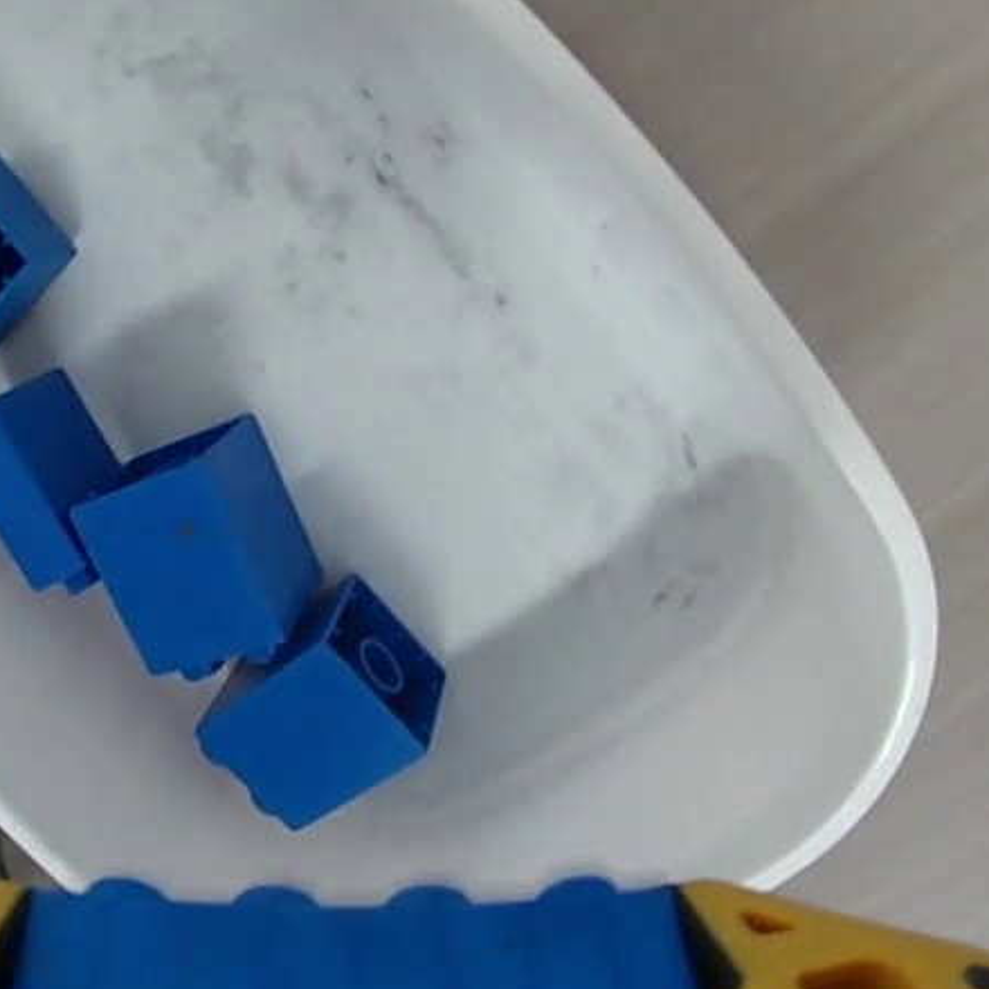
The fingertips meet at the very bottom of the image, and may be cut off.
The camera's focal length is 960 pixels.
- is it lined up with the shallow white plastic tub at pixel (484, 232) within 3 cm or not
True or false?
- false
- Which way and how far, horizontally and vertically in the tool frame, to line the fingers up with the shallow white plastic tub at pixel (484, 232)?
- 2.0 cm right, 4.5 cm up
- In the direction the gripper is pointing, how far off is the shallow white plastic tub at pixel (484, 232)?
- 11.9 cm
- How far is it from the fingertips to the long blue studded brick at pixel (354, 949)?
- 1.8 cm
